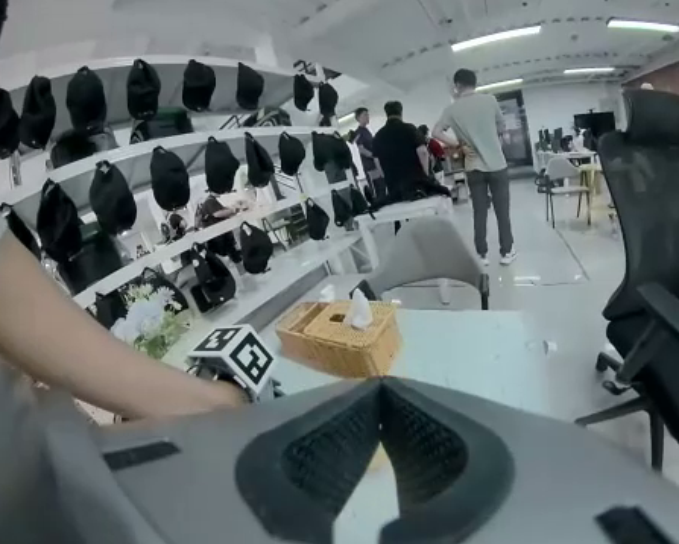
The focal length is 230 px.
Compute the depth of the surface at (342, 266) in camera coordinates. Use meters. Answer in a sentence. The distance from the camera to the surface at (342, 266) is 2.48 m.
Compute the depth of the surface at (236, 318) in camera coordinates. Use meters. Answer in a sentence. The distance from the camera to the surface at (236, 318) is 1.08 m.
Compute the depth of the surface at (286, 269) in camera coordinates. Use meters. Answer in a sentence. The distance from the camera to the surface at (286, 269) is 1.44 m.
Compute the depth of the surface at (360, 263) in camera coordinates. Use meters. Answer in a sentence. The distance from the camera to the surface at (360, 263) is 2.75 m.
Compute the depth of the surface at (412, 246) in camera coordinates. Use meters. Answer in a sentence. The distance from the camera to the surface at (412, 246) is 0.95 m.
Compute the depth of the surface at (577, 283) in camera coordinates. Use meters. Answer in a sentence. The distance from the camera to the surface at (577, 283) is 1.14 m.
